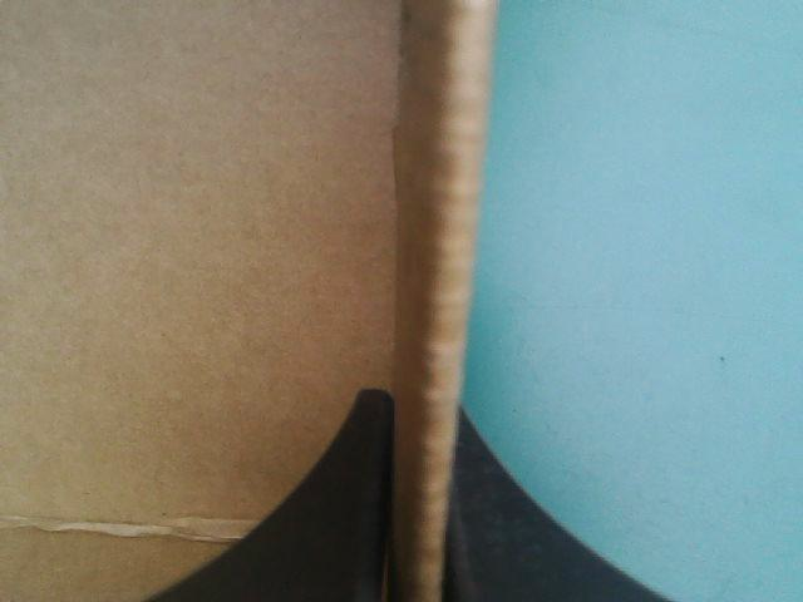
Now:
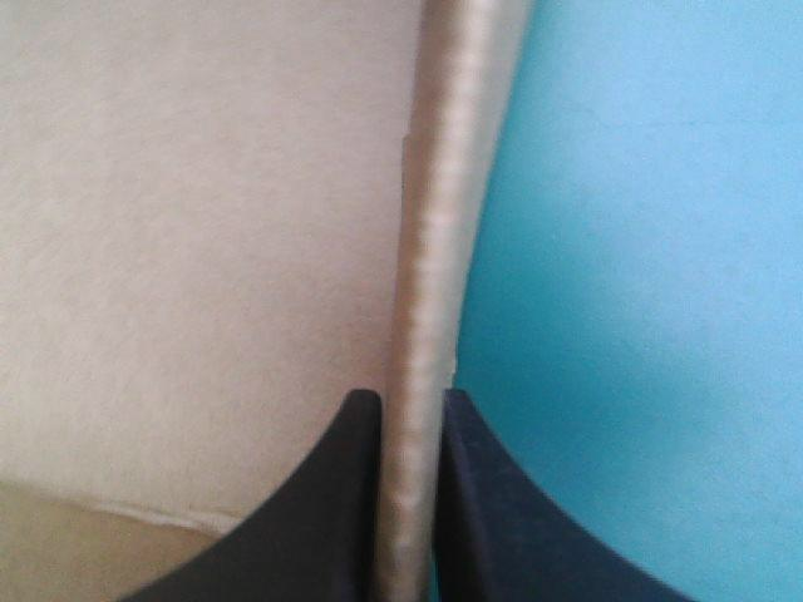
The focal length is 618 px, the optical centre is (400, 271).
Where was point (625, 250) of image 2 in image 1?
[548, 373]
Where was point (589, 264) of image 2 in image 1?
[529, 380]
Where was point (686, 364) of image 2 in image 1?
[584, 438]
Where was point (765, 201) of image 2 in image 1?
[618, 349]
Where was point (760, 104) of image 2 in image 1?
[611, 301]
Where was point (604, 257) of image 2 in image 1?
[537, 377]
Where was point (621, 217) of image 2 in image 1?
[545, 355]
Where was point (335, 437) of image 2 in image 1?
on the gripper
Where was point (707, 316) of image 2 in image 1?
[593, 411]
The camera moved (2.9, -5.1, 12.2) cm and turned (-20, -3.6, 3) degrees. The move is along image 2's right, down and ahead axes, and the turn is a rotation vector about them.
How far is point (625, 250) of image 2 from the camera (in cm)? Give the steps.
Match in image 1: (548, 373)
Lens distortion: small
Without the rotation = (548, 373) rotated by (20, 3.6, -3) degrees = (591, 146)
Shift in y = 146 - 250 = -104 px
Pixels from centre = 146 - 271 = -125 px
Depth = (focal length * move down - pixels from centre * move ahead) / shift = (618 * (-5.1) - (-125) * 12.2) / (-104) = (-3151.8 - (-1525)) / (-104) = -1626.8 / (-104) = 15.6 cm
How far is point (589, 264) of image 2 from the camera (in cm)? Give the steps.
Match in image 1: (529, 380)
Lens distortion: small
Without the rotation = (529, 380) rotated by (20, 3.6, -3) degrees = (571, 154)
Shift in y = 154 - 264 = -110 px
Pixels from centre = 154 - 271 = -117 px
Depth = (focal length * move down - pixels from centre * move ahead) / shift = (618 * (-5.1) - (-117) * 12.2) / (-110) = (-3151.8 - (-1427.4)) / (-110) = -1724.4 / (-110) = 15.7 cm
